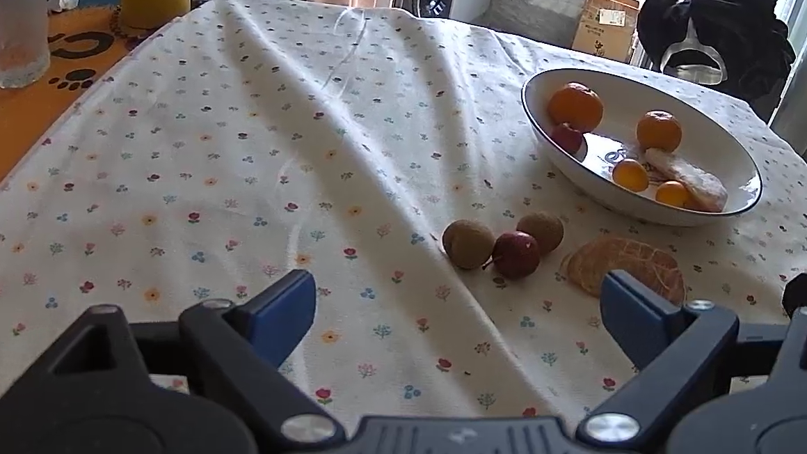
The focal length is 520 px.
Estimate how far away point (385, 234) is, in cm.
28.2
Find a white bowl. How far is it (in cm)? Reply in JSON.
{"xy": [707, 146], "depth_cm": 42.9}
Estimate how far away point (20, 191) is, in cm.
22.4
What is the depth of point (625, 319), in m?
0.120
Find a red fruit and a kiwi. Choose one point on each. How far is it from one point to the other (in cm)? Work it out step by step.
Red fruit: pixel (514, 250), depth ≈ 27.2 cm
Kiwi: pixel (541, 225), depth ≈ 29.4 cm
Gap across the image ≈ 2.1 cm
Depth gap = 29.4 - 27.2 = 2.2 cm
Distance = √(gap across the image² + depth gap²) = √(2.1² + 2.2²) = 3.0 cm
